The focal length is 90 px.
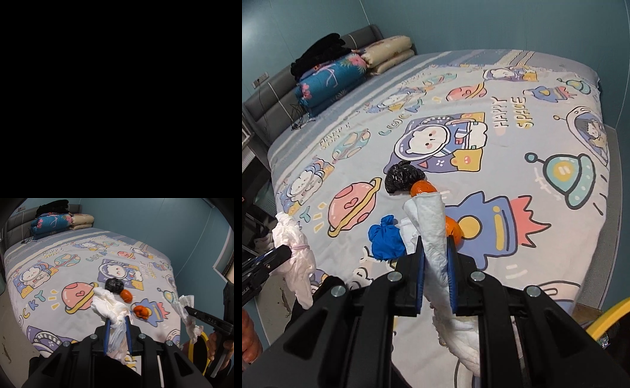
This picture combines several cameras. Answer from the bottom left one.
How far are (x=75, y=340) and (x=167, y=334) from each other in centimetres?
34.9

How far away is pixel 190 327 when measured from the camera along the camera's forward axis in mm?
168

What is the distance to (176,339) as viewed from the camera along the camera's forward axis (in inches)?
12.14

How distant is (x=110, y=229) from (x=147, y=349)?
1.998 m

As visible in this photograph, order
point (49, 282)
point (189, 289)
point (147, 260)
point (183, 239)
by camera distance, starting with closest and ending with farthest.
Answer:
point (49, 282)
point (147, 260)
point (189, 289)
point (183, 239)

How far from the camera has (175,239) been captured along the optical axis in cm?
107.8

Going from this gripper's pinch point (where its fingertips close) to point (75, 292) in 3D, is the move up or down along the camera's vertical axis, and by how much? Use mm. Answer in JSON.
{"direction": "up", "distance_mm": 57}

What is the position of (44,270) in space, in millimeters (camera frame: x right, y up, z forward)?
(-402, 148, 362)

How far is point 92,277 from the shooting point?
42.6cm

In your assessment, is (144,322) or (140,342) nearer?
(140,342)

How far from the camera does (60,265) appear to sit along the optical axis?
0.420m

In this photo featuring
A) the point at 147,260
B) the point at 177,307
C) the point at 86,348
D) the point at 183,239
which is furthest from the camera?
the point at 183,239

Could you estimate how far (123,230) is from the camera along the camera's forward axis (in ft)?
4.522

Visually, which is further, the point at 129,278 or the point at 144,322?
the point at 129,278

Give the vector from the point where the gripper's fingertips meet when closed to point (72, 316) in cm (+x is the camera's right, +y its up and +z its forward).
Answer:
(-14.6, -3.0, 13.7)

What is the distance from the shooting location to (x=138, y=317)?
34.1 cm

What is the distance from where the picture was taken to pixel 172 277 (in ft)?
2.356

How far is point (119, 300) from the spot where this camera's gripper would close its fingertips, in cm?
24.1

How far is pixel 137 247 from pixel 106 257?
623 mm

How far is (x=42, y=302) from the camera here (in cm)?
25.2

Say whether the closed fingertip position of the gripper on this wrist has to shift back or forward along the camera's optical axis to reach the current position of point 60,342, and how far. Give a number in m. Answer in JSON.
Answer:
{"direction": "forward", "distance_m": 0.067}

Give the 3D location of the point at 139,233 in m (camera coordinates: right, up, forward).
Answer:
(0.418, 1.178, 1.308)

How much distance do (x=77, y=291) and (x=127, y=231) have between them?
1646 mm

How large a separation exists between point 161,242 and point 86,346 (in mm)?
1771

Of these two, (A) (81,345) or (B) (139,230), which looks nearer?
(A) (81,345)

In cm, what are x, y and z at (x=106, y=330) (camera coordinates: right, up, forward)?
(-1.1, -3.6, 9.2)

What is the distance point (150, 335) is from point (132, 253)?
2.432 feet
